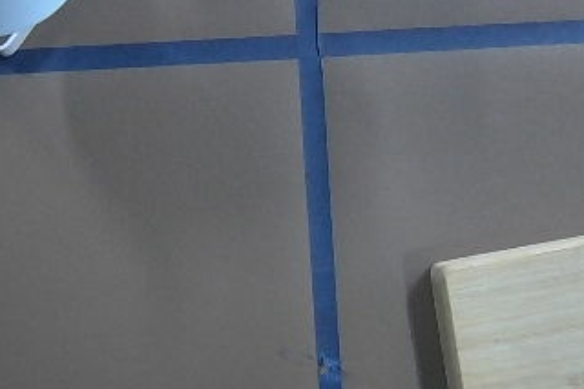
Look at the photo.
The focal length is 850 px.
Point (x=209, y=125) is 0.0 cm above the table.
